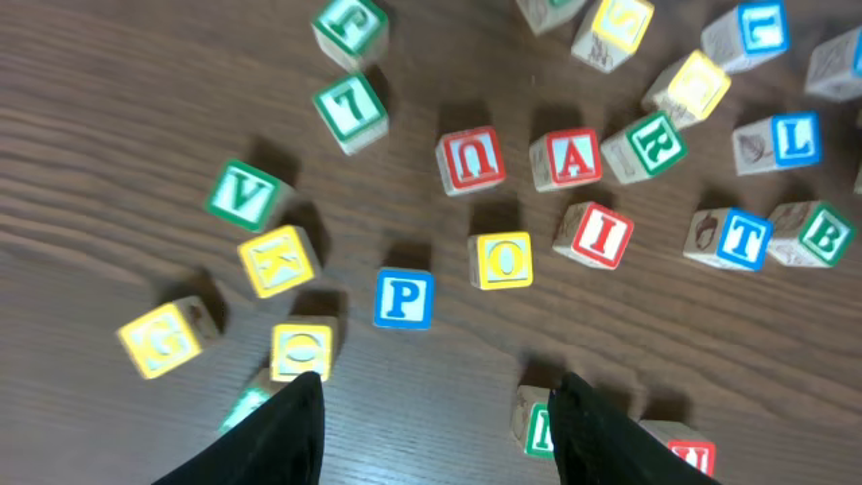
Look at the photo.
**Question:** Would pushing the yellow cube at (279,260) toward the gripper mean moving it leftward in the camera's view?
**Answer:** no

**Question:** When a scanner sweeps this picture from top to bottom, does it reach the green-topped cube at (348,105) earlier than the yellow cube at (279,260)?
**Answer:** yes

